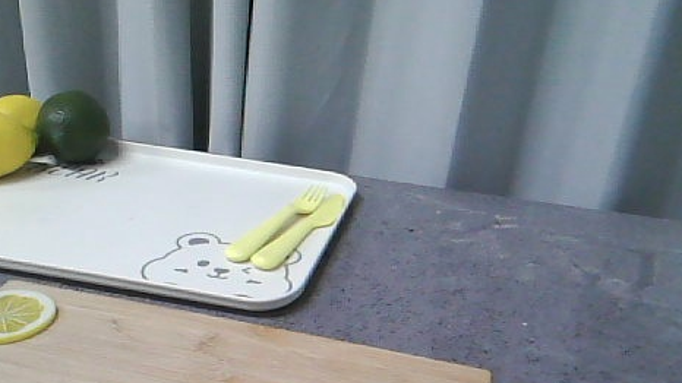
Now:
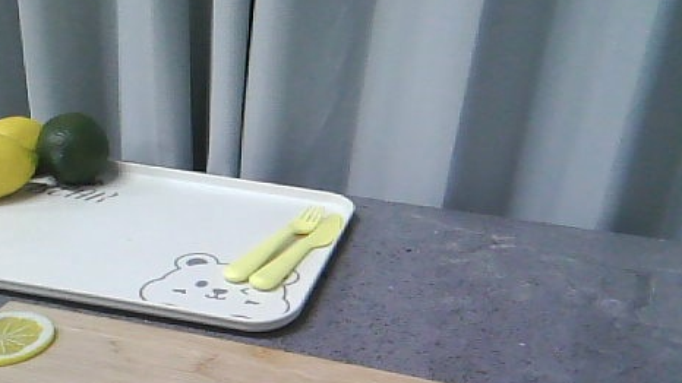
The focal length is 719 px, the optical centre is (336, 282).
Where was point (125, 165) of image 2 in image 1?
[125, 145]
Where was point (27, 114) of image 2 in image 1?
[26, 93]
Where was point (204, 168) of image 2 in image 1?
[205, 148]
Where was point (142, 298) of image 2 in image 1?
[144, 278]
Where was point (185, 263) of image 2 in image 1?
[186, 243]
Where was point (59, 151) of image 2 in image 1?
[59, 129]
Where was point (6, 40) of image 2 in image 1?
[5, 18]
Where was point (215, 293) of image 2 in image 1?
[217, 272]
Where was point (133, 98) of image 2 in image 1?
[134, 77]
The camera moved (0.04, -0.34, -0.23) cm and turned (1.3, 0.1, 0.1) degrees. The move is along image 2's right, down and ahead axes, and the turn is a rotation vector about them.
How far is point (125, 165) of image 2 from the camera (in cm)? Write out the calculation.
Same point in image 1: (125, 145)
Lens distortion: small
Without the rotation = (125, 145) rotated by (-1.3, -0.1, -0.1) degrees = (124, 162)
Shift in y = 162 - 165 = -3 px, too small to triangulate
Depth: about 76.0 cm
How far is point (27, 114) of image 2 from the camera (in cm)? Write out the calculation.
Same point in image 1: (26, 93)
Lens distortion: small
Without the rotation = (26, 93) rotated by (-1.3, -0.1, -0.1) degrees = (26, 111)
Shift in y = 111 - 114 = -3 px, too small to triangulate
Depth: about 85.6 cm
